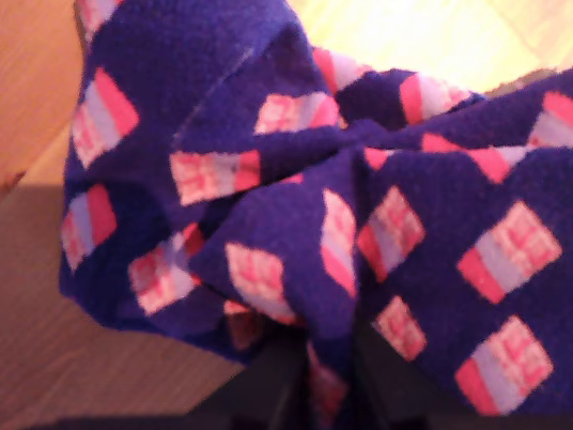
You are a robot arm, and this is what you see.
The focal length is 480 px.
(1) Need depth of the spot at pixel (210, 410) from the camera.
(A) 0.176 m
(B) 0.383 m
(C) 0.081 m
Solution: C
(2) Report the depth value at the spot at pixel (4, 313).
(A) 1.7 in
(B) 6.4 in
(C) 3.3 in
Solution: B
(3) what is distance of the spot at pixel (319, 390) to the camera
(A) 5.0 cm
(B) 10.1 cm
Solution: B
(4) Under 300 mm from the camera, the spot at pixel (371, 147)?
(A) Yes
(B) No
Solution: A
